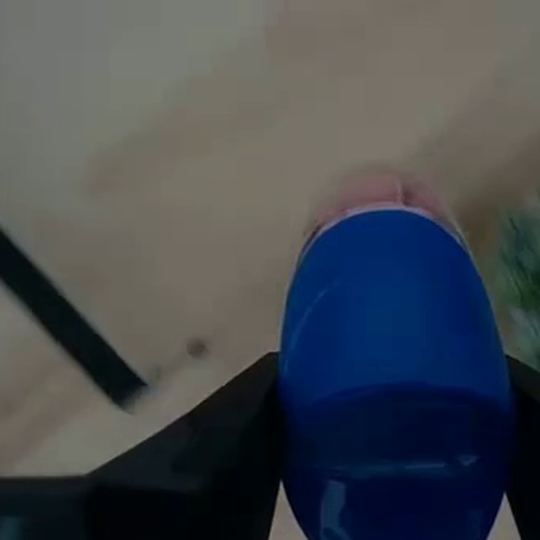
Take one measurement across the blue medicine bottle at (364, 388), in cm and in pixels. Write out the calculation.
True size ~ 3.9 cm
Opposite edges: (280, 393), (508, 382)
Size in pixels = sqrt((508 - 280)**2 + (393 - 382)**2) = 228 px
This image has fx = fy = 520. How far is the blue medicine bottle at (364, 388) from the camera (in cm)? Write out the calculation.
Depth = focal length * true size / size in pixels = 520 * 3.9 / 228 = 8.9 cm
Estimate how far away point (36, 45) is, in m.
0.191
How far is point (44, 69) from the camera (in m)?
0.192
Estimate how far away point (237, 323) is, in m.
0.201
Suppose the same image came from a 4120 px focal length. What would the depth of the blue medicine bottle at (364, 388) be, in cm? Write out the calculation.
Depth = focal length * true size / size in pixels = 4120 * 3.9 / 228 = 70.5 cm
